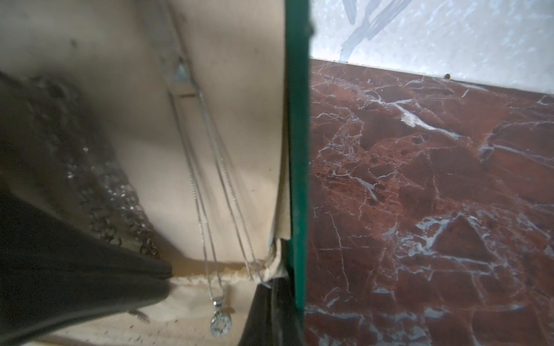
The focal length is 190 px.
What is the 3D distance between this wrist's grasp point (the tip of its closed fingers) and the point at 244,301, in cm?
1.6

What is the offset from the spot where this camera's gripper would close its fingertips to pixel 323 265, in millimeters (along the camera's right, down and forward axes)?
(46, 24, 76)

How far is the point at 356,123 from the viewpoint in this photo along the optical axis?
10.13 inches

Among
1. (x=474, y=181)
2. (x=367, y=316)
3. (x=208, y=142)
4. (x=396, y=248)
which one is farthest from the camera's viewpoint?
(x=474, y=181)

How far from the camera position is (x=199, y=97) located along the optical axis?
0.186ft

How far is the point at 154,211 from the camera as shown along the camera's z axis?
84mm

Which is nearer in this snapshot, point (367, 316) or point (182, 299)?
point (182, 299)

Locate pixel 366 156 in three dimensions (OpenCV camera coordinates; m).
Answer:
(0.112, -0.019, 0.228)

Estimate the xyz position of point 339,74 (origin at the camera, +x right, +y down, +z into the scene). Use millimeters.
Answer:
(114, -153, 320)

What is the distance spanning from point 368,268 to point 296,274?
0.407ft

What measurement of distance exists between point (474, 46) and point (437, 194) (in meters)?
0.245

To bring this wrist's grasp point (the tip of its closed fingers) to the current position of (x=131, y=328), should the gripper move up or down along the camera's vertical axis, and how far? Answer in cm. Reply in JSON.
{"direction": "down", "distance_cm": 3.5}

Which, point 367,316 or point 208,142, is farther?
point 367,316

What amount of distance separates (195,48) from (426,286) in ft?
0.694

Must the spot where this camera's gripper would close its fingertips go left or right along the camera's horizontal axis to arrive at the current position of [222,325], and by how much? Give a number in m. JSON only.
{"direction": "left", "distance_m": 0.025}

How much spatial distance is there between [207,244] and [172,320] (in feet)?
0.215

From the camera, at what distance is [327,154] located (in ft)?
0.774

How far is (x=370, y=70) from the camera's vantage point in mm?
318

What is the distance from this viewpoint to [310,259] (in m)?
0.175

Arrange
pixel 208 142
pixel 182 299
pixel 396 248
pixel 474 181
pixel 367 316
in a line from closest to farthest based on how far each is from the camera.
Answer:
pixel 208 142
pixel 182 299
pixel 367 316
pixel 396 248
pixel 474 181

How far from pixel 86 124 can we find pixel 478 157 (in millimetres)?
324

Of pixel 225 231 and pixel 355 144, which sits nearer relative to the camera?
pixel 225 231

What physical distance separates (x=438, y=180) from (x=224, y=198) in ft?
0.761

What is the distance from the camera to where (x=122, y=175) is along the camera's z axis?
0.076 metres

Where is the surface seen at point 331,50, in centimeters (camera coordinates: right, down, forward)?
(11.6, -22.0, 37.1)

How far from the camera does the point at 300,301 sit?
0.257 ft

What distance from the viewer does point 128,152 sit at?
71 millimetres
